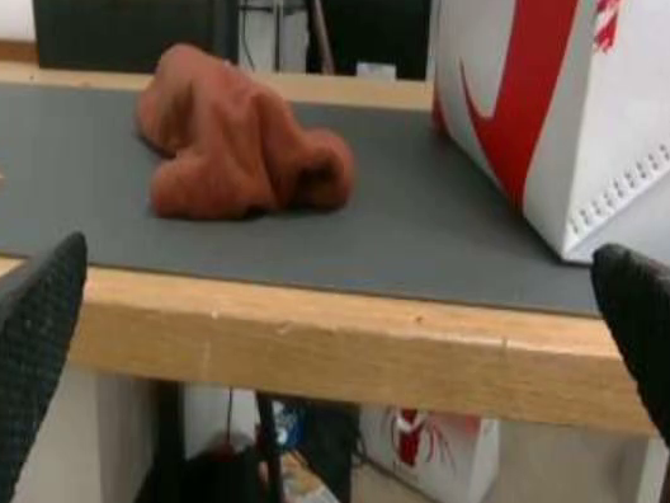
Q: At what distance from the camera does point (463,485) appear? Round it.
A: about 132 cm
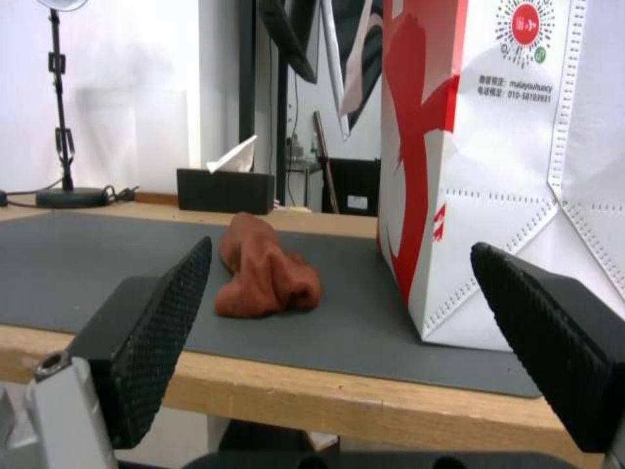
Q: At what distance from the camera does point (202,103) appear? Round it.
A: about 90 cm
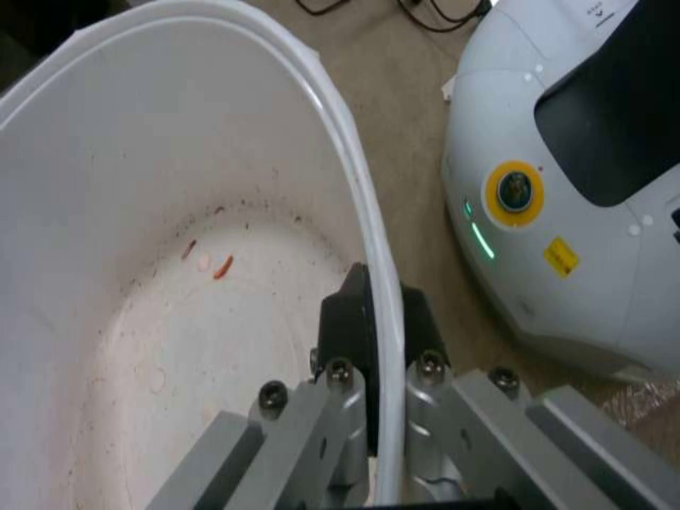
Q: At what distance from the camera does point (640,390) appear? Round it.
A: about 63 cm
